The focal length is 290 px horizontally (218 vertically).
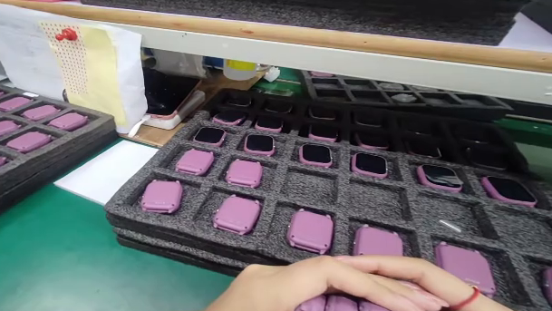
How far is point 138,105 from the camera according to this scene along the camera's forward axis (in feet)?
1.273

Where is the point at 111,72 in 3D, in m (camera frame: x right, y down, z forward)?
(-0.218, -0.147, 0.347)

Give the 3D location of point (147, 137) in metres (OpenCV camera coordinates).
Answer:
(-0.216, -0.041, 0.452)

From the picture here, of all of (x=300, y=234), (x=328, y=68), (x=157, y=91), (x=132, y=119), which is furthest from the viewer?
(x=157, y=91)

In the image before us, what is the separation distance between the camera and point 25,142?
0.324 metres

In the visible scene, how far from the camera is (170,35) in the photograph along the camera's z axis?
0.988ft

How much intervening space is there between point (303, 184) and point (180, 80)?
0.332 meters

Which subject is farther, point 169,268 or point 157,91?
point 157,91

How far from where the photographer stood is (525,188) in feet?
1.263

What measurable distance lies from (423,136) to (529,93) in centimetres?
17.2

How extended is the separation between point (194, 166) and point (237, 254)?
0.132 m

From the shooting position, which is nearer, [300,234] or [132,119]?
[300,234]

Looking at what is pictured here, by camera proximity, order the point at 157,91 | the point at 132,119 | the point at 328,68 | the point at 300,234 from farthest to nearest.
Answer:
1. the point at 157,91
2. the point at 132,119
3. the point at 328,68
4. the point at 300,234

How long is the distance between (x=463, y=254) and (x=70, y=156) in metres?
0.463

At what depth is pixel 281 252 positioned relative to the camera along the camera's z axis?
0.805 feet

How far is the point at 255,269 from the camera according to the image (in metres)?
0.183

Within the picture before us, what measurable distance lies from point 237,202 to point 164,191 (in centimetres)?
7.6

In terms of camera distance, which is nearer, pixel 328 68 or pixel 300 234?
pixel 300 234

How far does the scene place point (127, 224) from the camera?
10.38 inches

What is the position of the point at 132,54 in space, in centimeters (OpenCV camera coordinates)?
(-17.4, -16.4, 32.1)

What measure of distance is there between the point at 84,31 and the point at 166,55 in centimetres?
28.8

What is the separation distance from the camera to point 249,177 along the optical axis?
32.1 cm

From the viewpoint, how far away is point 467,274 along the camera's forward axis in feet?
0.876
